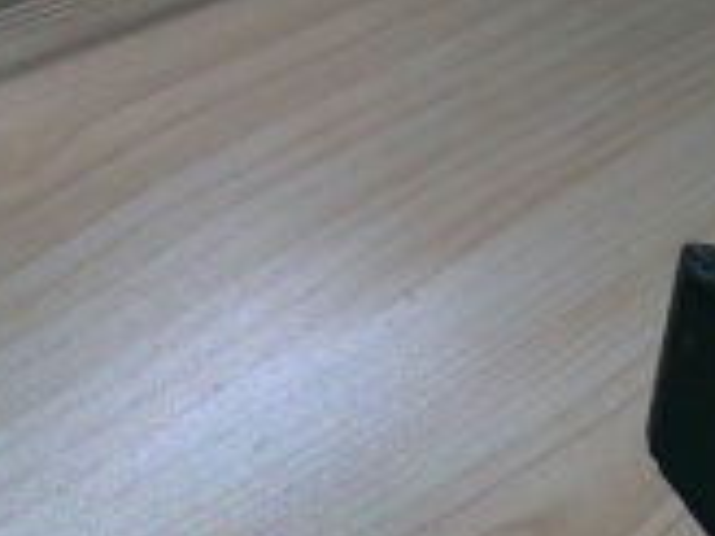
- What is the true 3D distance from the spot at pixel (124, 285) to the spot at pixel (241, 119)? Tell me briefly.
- Around 5.5cm, point to point.
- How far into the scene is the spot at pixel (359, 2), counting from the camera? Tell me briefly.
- It's about 26.0cm away.
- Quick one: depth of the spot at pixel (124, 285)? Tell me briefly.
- Looks like 19.4cm.
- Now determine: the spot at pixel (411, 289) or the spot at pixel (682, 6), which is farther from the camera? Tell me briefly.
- The spot at pixel (682, 6) is further.
